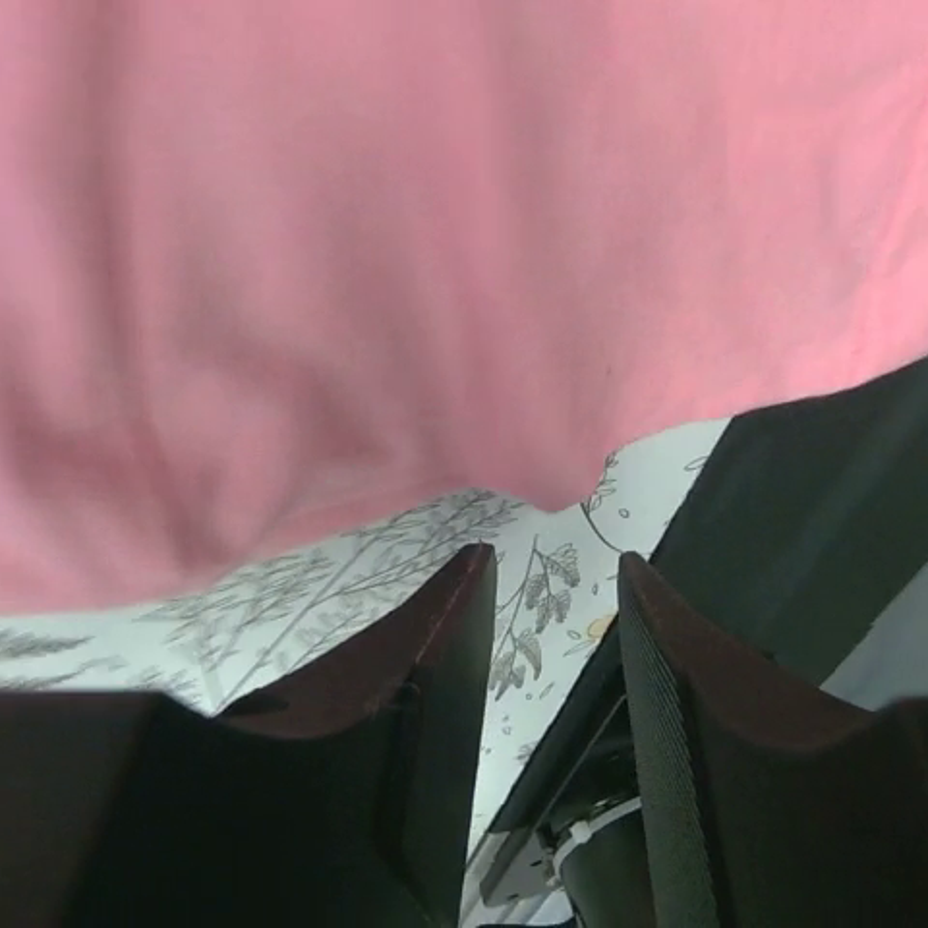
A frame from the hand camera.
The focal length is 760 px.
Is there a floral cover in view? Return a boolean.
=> True
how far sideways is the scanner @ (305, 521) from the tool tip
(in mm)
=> I can't see the scanner here.
